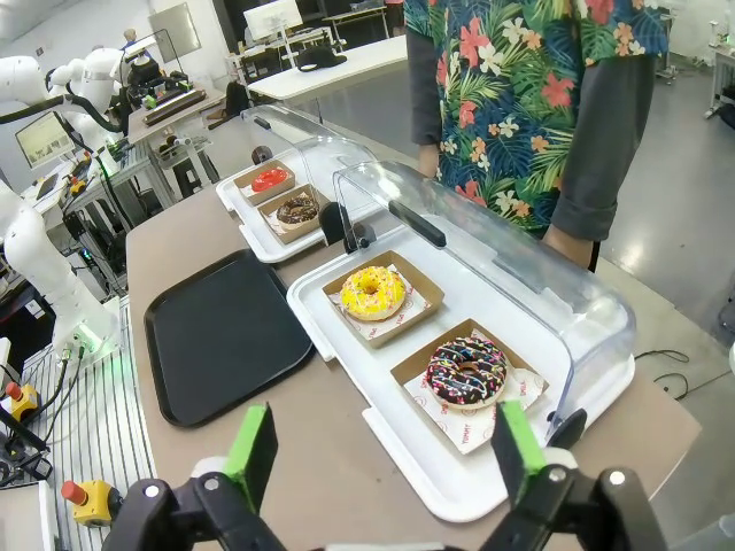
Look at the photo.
Find the yellow donut. Give the pixel, then the depth in cm.
(373, 293), 57.9 cm
Pixel (275, 509) and pixel (677, 424): which one is nearer to the camera?
pixel (677, 424)
Less than 70 cm between the lens and pixel (502, 199)? Reply YES or NO.
YES
From where this photo was taken, how far away is the person @ (540, 103)? I need it in cm.
46.3
